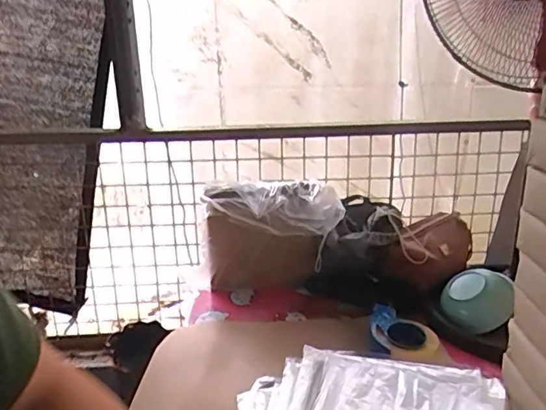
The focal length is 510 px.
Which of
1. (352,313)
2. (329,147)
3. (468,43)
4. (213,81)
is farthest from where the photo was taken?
(213,81)

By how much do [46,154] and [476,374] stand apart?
1144mm

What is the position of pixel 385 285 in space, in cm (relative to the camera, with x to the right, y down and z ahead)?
(25.7, 18.4, 117.7)

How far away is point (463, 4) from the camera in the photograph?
93.0 cm

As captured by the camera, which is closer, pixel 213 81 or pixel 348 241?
pixel 348 241

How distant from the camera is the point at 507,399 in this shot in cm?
79.2

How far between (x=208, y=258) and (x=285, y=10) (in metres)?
1.104

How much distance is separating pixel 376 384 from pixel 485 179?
28.64 inches

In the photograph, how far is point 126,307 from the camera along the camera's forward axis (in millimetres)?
1340

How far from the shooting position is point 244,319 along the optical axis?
1158 mm

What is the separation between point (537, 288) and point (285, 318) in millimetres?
569

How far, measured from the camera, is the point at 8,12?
141.5cm

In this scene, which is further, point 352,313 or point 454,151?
point 454,151

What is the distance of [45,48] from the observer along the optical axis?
141.7 centimetres

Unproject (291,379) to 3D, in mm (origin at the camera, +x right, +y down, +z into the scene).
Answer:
(31, 296, 875)

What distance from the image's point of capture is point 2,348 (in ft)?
1.017

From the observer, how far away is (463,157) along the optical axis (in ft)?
4.234

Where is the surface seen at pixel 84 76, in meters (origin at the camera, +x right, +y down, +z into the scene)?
(-0.520, -0.355, 1.423)

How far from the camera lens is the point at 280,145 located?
49.12 inches

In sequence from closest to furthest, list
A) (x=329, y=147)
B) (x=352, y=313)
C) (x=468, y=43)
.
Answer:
1. (x=468, y=43)
2. (x=352, y=313)
3. (x=329, y=147)

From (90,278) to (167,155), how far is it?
0.387m

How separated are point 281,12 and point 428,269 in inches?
48.50
